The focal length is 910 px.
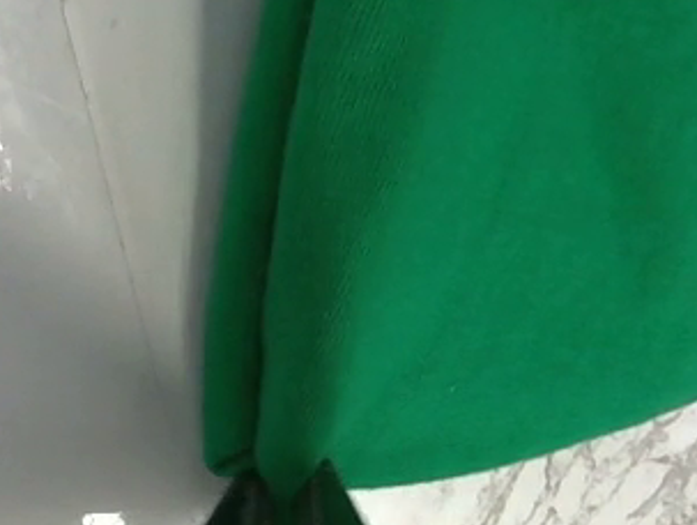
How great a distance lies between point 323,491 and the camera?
4.82 inches

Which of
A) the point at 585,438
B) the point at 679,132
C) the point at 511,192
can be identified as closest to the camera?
the point at 511,192

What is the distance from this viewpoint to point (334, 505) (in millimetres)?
117

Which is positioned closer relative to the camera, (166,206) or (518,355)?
(166,206)

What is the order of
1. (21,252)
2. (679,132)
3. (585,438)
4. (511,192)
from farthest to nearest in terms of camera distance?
(585,438)
(679,132)
(511,192)
(21,252)

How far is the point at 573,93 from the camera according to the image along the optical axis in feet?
0.486

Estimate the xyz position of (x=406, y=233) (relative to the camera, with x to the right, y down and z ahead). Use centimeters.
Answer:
(0.8, -0.4, 13.0)

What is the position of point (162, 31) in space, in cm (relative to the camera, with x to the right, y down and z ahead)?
(-2.1, -2.6, 10.6)

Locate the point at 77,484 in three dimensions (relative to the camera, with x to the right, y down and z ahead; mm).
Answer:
(-39, 31, 123)

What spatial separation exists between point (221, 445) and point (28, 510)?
30 mm

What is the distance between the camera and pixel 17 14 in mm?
95

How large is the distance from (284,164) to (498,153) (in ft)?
0.125

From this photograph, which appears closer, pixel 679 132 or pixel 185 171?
pixel 185 171

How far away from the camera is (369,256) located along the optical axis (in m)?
0.126

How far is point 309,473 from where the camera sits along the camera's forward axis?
13.2 centimetres

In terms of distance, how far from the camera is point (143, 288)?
0.118 m

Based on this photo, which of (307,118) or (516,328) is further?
(516,328)

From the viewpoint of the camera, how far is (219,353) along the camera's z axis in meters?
0.127

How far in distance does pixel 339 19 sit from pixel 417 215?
0.030 m

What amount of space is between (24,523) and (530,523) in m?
0.137

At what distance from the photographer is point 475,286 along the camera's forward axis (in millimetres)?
149

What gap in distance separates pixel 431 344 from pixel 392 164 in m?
0.036

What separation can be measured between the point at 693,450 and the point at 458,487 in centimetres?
11.0
